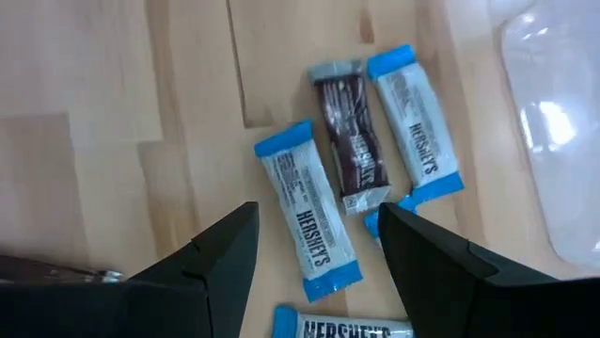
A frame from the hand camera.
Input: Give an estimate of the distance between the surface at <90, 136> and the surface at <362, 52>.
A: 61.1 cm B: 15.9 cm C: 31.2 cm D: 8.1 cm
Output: B
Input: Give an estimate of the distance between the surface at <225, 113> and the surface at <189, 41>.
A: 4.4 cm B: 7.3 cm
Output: A
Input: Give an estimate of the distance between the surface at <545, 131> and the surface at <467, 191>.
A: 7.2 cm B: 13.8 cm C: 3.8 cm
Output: A
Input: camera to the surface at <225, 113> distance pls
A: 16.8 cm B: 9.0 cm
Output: A
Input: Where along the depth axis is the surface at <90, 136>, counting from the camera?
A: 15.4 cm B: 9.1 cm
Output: A
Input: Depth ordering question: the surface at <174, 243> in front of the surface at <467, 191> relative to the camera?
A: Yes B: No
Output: A
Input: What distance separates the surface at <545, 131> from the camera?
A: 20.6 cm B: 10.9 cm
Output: A
